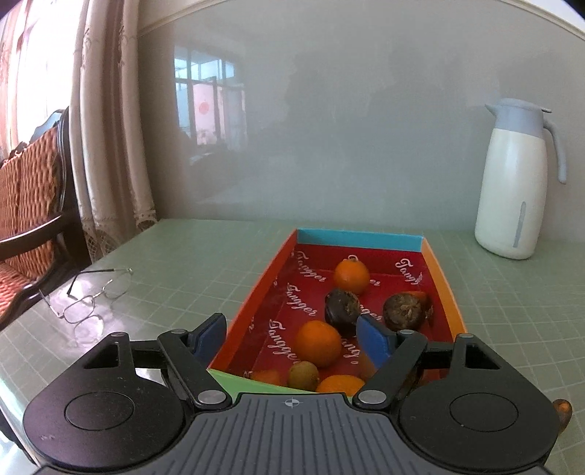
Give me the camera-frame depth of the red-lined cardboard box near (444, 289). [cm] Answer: It's about 21.9cm away.
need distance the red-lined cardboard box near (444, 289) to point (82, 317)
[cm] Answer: Estimated: 40.9cm.
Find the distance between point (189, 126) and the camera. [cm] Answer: I'd say 55.3cm.
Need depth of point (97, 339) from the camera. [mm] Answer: 233mm from the camera.
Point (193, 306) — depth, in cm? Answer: Around 29.8cm.
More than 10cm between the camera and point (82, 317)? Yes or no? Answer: Yes.
